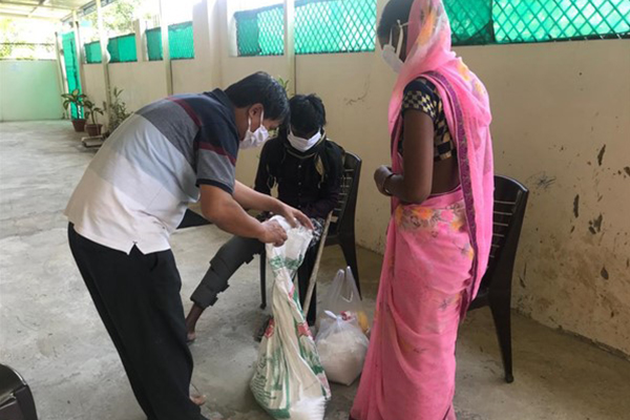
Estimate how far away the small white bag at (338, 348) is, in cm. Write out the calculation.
Opposite edges: (341, 314), (342, 384)
True size: about 28.1 cm
Size in the image = sqrt((342 - 341)^2 + (384 - 314)^2) = 70 px
Focal length: about 450 px
Distance = focal length * true size / size in the image = 450 * 28.1 / 70 = 180.6 cm
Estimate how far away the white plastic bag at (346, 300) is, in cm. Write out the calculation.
Opposite edges: (339, 269), (367, 334)
True size: about 31.8 cm
Size in the image = sqrt((367 - 339)^2 + (334 - 269)^2) = 71 px
Distance = focal length * true size / size in the image = 450 * 31.8 / 71 = 201.5 cm
